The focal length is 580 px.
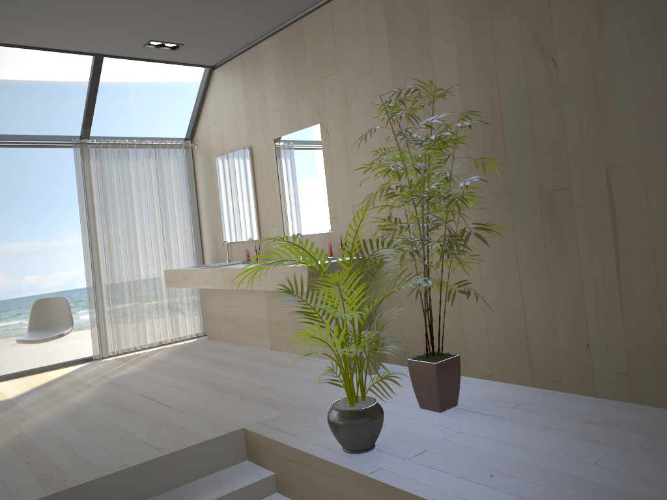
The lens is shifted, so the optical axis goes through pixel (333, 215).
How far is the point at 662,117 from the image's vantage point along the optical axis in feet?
8.66

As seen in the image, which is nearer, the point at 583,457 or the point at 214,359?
the point at 583,457

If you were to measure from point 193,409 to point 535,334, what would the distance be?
207 centimetres

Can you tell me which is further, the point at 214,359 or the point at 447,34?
the point at 214,359

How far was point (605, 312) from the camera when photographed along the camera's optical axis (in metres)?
2.91

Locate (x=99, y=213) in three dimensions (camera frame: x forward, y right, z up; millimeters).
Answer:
(5496, -2226, 21)

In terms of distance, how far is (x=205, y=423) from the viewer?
3223 millimetres

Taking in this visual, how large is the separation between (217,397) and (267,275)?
3.18 feet

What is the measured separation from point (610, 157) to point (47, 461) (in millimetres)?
3176

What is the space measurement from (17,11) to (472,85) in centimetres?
317

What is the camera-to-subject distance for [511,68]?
127 inches

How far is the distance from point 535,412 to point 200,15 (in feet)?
11.8

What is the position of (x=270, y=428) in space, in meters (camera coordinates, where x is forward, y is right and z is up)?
(3.02, -0.33, -1.12)

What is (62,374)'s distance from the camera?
498 cm

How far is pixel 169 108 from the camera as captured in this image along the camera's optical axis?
15920 mm

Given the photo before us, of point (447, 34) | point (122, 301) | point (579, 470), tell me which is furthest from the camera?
point (122, 301)

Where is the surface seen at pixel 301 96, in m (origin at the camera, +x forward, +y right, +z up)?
(4.71, -0.26, 0.97)

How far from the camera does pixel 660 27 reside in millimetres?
2622

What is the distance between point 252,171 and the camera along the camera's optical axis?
5346 millimetres

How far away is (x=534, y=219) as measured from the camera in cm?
318

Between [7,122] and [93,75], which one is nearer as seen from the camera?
[93,75]

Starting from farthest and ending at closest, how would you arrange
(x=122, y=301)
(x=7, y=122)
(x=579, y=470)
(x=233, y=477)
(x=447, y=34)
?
(x=7, y=122) → (x=122, y=301) → (x=447, y=34) → (x=233, y=477) → (x=579, y=470)

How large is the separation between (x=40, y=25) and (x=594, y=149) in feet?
12.9
